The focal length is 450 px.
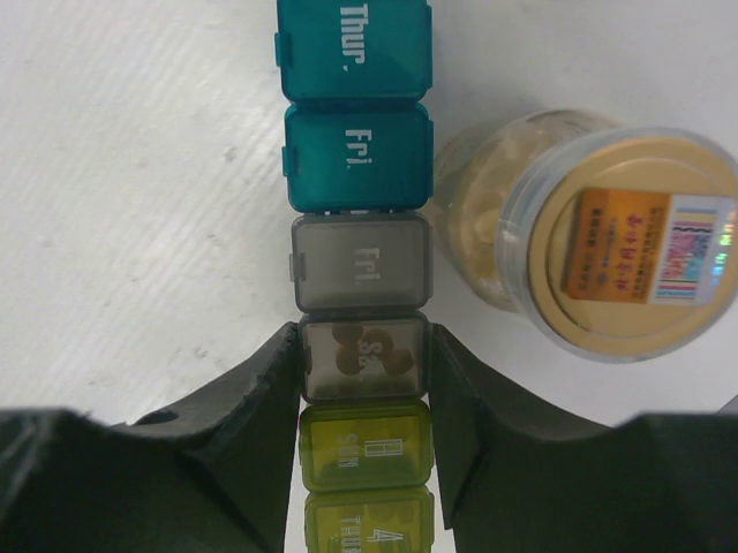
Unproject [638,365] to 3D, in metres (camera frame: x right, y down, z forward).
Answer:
(0.109, 0.035, 0.182)

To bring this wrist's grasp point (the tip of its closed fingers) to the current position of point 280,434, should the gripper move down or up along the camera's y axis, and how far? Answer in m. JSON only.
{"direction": "down", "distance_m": 0.019}

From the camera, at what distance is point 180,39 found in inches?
5.82

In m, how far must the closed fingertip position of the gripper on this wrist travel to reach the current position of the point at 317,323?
0.027

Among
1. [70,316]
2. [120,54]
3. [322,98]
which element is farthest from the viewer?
[70,316]

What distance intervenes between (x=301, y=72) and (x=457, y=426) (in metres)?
0.095

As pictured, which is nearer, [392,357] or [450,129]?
[392,357]

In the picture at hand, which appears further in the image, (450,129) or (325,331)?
(450,129)

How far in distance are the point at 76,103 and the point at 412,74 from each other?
11.9 cm

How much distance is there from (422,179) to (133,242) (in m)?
0.113

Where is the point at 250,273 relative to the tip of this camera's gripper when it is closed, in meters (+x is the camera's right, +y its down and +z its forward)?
(-0.044, -0.020, 0.021)

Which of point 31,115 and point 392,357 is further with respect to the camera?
point 31,115

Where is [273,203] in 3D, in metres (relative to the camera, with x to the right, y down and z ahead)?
(-0.035, -0.028, 0.163)

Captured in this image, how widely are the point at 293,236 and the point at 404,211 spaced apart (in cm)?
3.2

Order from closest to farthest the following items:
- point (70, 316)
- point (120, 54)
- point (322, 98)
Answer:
1. point (322, 98)
2. point (120, 54)
3. point (70, 316)

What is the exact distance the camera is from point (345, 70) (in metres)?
0.115

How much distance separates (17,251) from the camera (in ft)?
0.551

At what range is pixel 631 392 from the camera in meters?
0.185

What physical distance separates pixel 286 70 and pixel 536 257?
7.8cm

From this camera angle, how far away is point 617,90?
0.499 feet

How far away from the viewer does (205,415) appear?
74mm

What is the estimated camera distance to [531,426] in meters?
0.067

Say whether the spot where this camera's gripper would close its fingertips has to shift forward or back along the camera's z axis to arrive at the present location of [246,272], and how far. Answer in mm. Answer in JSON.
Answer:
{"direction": "forward", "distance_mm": 21}

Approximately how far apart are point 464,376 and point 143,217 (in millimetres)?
131

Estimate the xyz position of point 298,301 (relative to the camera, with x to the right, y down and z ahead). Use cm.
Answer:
(-2.1, 0.6, 12.8)

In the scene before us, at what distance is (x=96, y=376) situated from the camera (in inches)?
7.19

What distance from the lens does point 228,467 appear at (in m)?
0.068
